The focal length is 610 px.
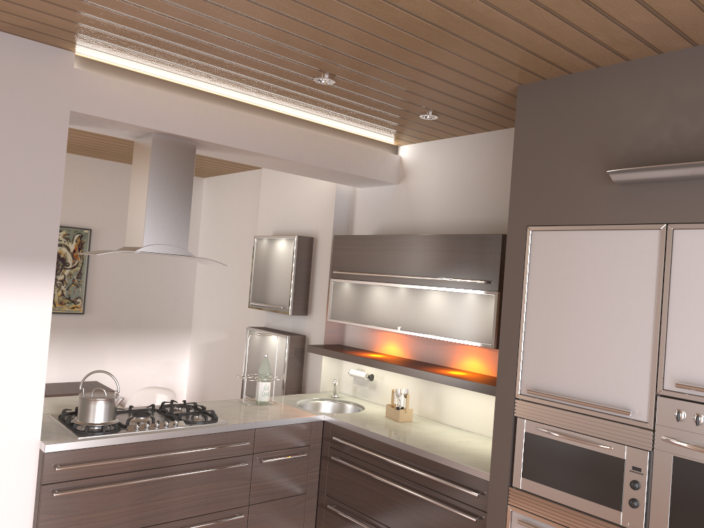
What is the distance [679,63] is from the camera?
227 cm

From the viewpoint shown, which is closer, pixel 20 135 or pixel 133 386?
pixel 20 135

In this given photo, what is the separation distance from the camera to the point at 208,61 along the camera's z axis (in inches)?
111

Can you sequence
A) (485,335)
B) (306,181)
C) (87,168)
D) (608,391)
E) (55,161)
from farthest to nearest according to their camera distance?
1. (87,168)
2. (306,181)
3. (485,335)
4. (55,161)
5. (608,391)

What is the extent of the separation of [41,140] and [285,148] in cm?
133

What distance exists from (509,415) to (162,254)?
1920mm

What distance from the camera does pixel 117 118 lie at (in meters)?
2.97

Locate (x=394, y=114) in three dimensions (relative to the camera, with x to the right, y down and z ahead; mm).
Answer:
(243, -846, 3450)

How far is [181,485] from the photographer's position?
3.16 m

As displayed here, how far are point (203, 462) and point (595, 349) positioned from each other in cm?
206

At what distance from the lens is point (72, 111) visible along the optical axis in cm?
285

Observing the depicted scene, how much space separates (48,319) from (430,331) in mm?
1970

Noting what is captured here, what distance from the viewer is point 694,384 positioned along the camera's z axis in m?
2.16

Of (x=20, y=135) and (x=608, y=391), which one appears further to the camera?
(x=20, y=135)

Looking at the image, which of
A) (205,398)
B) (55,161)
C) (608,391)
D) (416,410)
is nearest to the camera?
(608,391)

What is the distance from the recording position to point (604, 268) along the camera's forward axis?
244cm

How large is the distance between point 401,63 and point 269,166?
148cm

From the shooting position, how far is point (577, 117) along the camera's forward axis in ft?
8.43

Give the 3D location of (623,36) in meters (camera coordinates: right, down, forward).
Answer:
(0.98, -0.82, 2.20)

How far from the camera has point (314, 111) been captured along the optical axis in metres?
3.52

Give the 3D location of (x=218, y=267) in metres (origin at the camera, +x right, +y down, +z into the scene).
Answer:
(-1.32, 0.04, 6.07)

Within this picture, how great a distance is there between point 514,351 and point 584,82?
1.19 meters

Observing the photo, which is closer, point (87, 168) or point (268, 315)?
point (268, 315)
